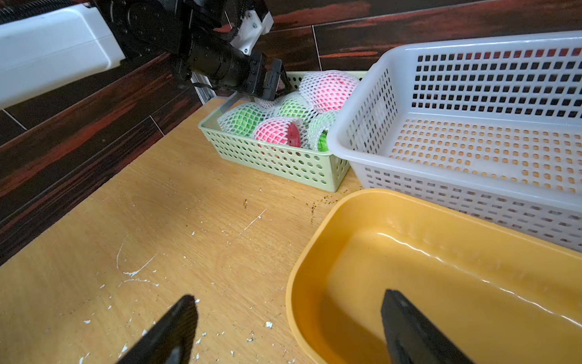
Give the depth of the white basket at (468, 198) relative to the camera.
A. 221 mm
B. 407 mm

A

Ranking the yellow tub at (468, 308) and the back wall at (414, 23) by distance from the camera, which comes out farther?
A. the back wall
B. the yellow tub

A

I wonder if the spot at (110, 29) is further away from the camera than the table at (130, 237).
A. No
B. Yes

A

what is distance of the apples at (330, 86) to the camera
A. 652 mm
B. 382 mm
C. 132 mm
D. 224 mm

B

Compared with the spot at (257, 298), is the spot at (294, 138) farther from the camera?
A. No
B. Yes

B

What's the depth to the green basket at (273, 162)?
A. 812 mm
B. 378 mm

B

